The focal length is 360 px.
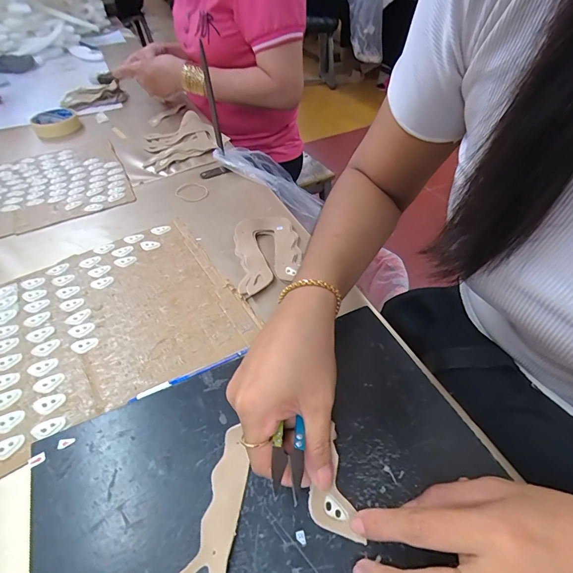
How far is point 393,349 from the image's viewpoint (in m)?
0.324

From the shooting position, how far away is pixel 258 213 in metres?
0.505

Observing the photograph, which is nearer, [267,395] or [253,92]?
[267,395]

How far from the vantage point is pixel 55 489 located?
25.3 cm

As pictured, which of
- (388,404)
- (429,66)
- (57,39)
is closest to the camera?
(429,66)

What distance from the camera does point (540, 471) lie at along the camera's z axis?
0.287m

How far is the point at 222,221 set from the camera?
50.2 cm

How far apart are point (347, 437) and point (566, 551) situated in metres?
0.132

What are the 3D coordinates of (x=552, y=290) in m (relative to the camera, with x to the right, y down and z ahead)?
(0.156, 0.002, 0.213)

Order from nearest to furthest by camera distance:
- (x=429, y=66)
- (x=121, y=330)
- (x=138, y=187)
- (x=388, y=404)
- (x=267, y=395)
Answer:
(x=267, y=395), (x=429, y=66), (x=388, y=404), (x=121, y=330), (x=138, y=187)

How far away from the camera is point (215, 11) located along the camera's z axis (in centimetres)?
64.3

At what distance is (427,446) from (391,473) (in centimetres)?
3.5

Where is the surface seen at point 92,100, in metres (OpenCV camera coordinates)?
(-0.430, -0.413, 0.805)

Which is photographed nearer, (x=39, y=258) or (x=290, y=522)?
(x=290, y=522)

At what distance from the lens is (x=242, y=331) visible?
36.6 cm

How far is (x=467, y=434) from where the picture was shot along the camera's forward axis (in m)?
0.272

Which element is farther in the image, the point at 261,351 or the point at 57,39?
the point at 57,39

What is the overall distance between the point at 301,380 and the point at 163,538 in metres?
0.134

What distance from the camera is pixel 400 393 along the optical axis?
296mm

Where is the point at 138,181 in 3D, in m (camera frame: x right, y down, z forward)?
(-0.236, -0.167, 0.579)

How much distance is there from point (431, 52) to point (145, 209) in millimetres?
413

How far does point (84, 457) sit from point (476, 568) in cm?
25.7

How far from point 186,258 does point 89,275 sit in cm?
11.3
